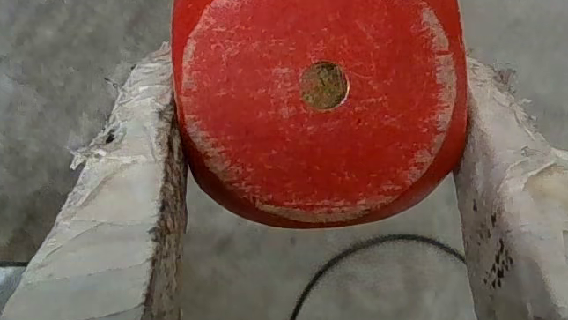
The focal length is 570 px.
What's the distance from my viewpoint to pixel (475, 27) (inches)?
Around 29.1 in.
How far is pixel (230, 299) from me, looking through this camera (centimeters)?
67.4 cm or so.
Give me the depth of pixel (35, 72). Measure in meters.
Roughly 0.763 m from the viewpoint.
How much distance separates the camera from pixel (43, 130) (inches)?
I'd estimate 29.1 in.
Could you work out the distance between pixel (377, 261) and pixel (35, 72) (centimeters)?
About 51.7 cm apart.
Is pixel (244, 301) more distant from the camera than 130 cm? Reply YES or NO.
NO
